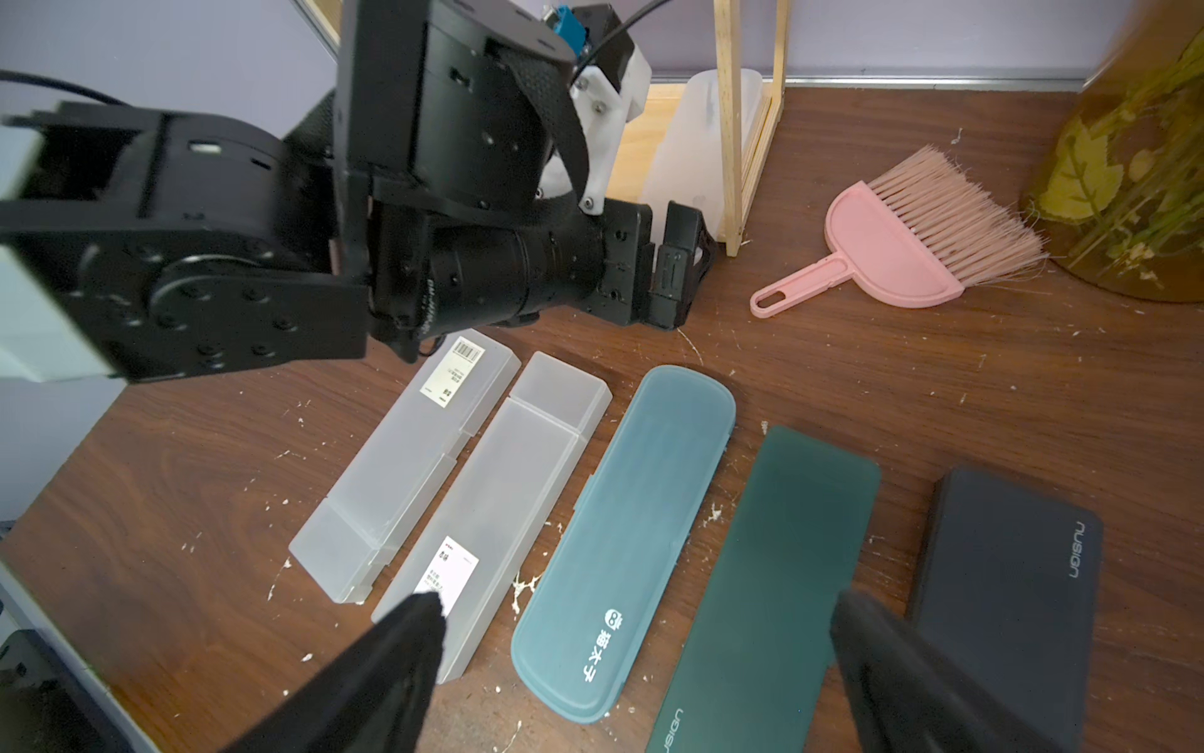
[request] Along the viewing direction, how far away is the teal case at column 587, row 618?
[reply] Roughly 26.7cm.
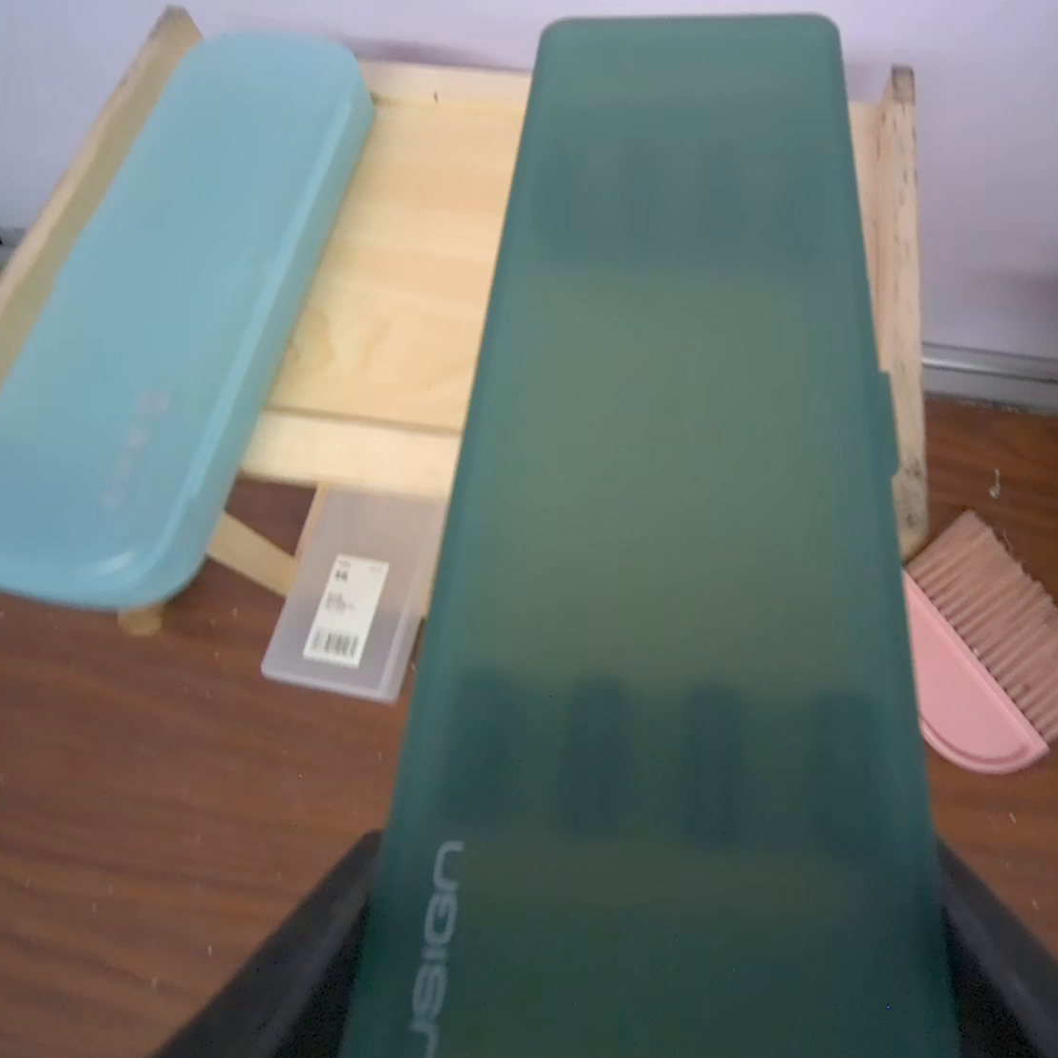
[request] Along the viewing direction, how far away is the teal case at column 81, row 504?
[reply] Roughly 19.9cm.
